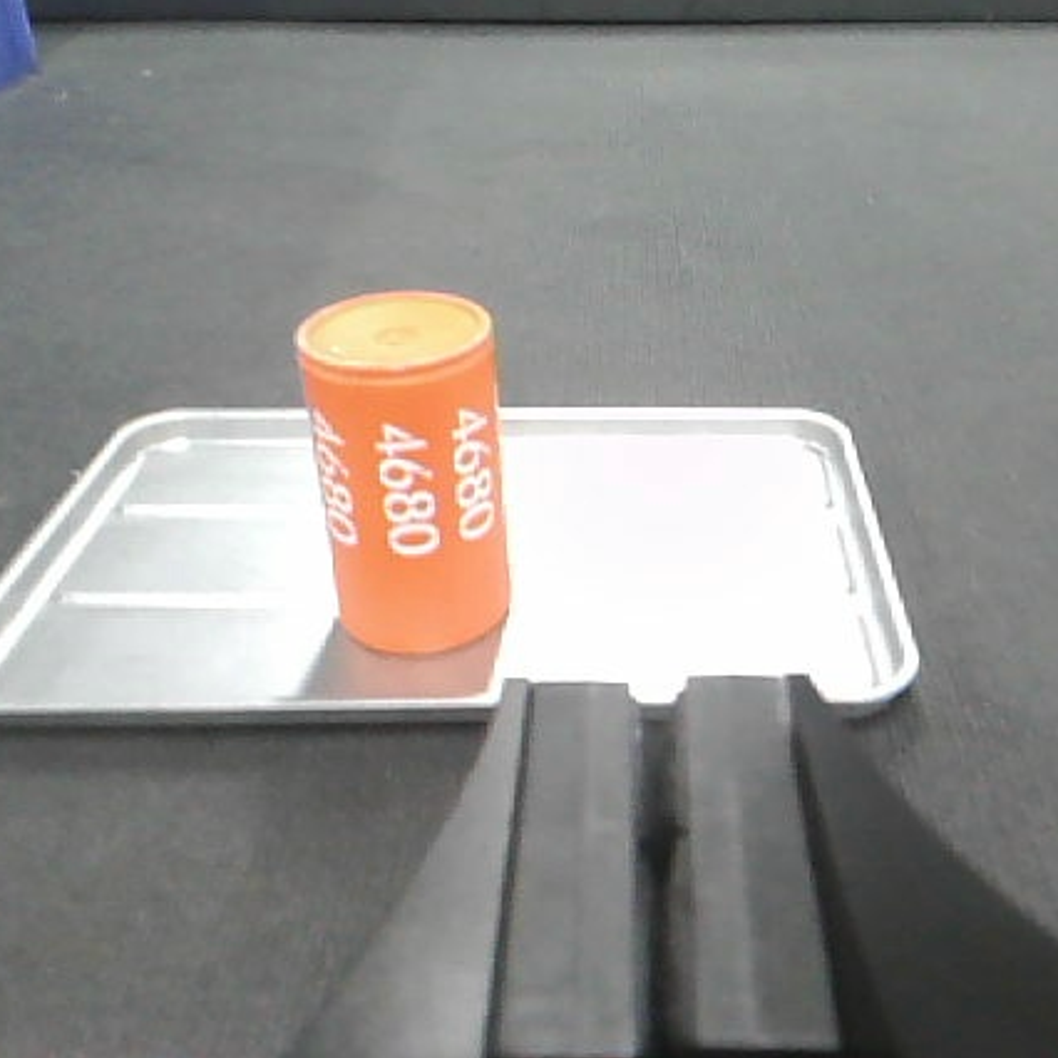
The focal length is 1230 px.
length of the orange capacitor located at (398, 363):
9.0 centimeters.
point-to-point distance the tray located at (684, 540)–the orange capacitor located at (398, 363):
11.5 centimeters.
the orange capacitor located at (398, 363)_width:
4.3 centimeters.
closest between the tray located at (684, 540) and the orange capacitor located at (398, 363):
The orange capacitor.
